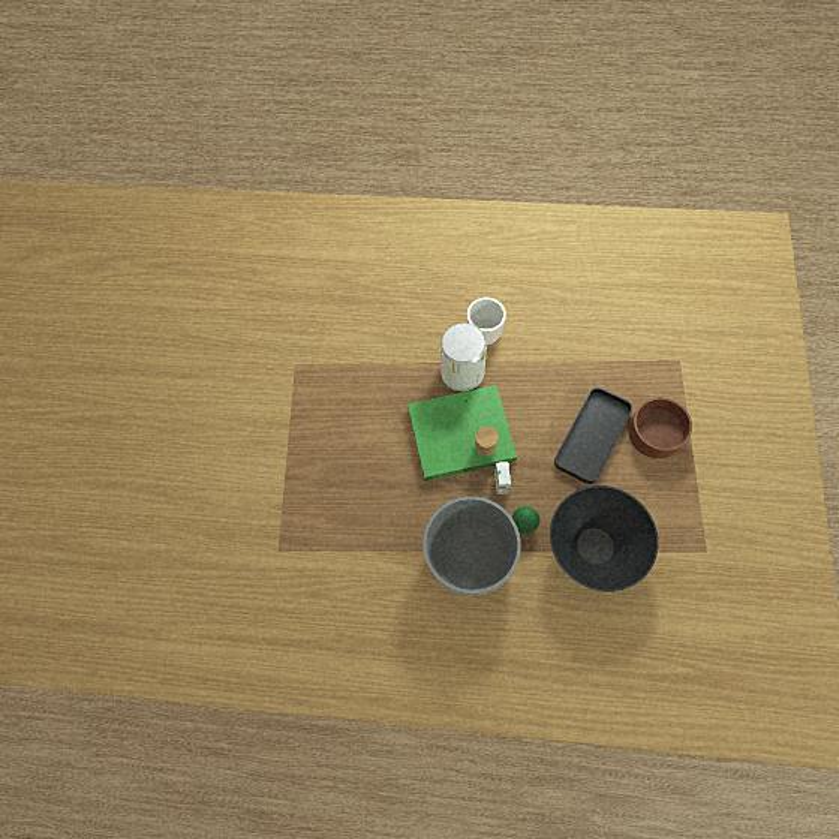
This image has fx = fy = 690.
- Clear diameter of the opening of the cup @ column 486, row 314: 57mm
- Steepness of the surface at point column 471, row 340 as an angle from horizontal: 0 degrees
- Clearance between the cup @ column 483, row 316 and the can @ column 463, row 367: 19mm
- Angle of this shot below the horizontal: 68 degrees
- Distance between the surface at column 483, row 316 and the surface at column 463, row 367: 167mm
